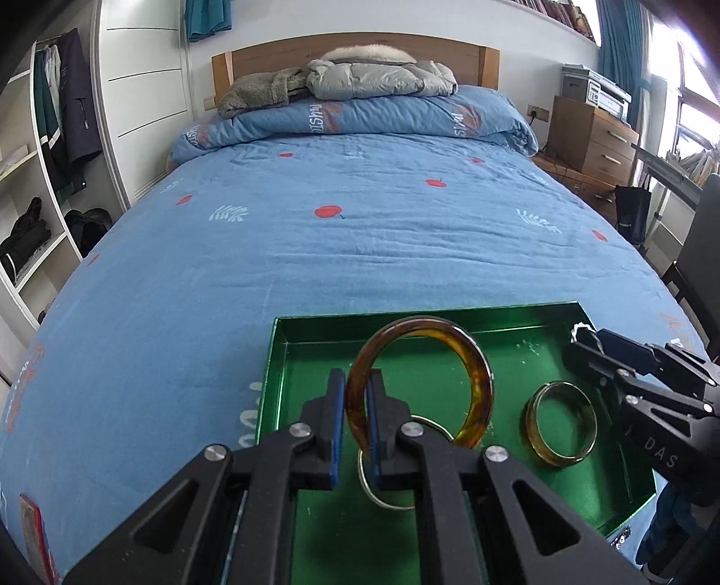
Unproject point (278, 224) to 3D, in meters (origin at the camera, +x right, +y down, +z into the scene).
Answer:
(-0.116, -0.118, 0.390)

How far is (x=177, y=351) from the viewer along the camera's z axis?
23.0cm

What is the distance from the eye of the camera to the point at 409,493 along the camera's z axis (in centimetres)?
14.5

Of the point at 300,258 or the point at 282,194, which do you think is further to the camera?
the point at 282,194

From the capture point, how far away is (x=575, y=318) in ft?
0.720

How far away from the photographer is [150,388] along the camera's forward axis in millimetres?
198

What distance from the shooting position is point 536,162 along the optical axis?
103.1 cm

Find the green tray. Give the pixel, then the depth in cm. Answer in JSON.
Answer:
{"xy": [288, 351], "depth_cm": 22.7}

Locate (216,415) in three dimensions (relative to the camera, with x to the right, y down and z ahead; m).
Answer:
(-0.111, 0.089, 0.186)

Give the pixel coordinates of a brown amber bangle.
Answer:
[468, 360]

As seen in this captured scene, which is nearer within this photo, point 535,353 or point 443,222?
point 535,353

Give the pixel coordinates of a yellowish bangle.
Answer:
(563, 423)

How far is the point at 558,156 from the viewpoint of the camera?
46.34 inches

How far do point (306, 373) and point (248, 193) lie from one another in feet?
1.402

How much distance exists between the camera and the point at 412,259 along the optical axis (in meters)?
0.321

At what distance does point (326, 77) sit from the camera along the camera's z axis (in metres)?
0.748

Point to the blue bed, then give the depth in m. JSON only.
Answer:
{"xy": [315, 252], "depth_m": 0.332}

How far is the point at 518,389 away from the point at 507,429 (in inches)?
1.54

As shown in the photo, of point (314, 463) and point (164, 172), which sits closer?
point (314, 463)

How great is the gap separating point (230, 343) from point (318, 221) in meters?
0.228

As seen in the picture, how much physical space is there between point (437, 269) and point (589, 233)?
41.7cm
